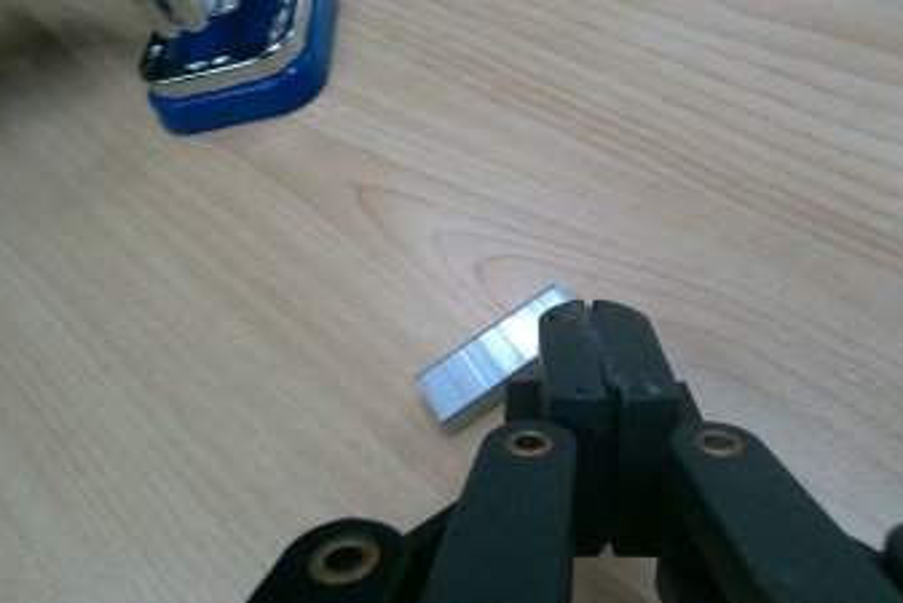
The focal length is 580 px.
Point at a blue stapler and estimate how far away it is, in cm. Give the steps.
Pixel: (237, 52)
Edges: (140, 67), (328, 67)
Size in pixels = 328 − 140 = 188 px
True size ≈ 5.7 cm
Distance from the camera = focal length × true size / size in pixels = 580 × 5.7 / 188 = 17.6 cm
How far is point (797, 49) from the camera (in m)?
0.16
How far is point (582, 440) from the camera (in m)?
0.08
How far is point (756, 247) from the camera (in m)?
0.13
